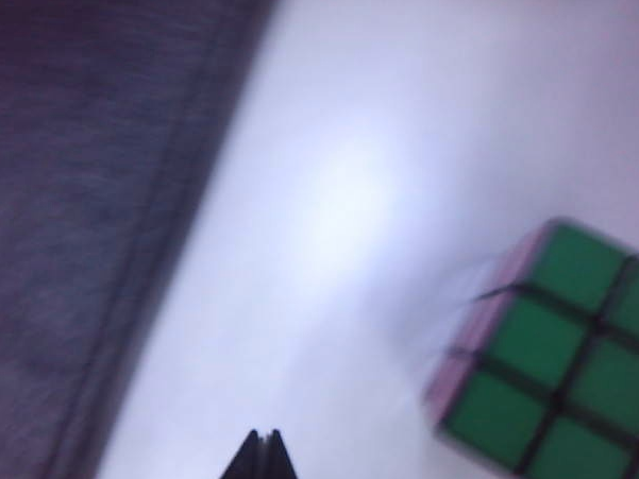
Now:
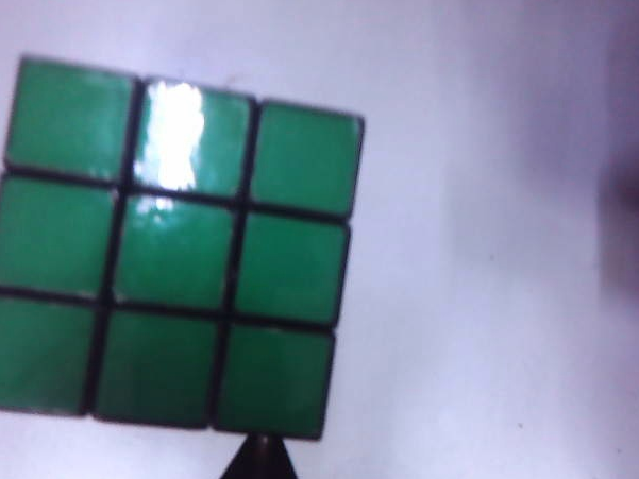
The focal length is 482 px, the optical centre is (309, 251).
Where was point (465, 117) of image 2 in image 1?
out of view
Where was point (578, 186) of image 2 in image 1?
out of view
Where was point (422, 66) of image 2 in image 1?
out of view
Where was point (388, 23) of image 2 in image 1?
out of view
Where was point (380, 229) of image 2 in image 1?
out of view
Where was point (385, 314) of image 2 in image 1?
out of view
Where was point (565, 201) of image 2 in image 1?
out of view
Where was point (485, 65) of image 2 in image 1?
out of view
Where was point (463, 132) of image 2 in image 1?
out of view
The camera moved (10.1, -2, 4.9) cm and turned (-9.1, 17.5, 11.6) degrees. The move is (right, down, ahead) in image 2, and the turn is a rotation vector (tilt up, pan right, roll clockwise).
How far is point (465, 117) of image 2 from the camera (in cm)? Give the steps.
Match in image 1: out of view, so can't triangulate
Depth by eye ≈ 14.9 cm
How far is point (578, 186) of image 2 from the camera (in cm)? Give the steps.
Match in image 1: out of view, so can't triangulate
Depth by eye ≈ 15.4 cm
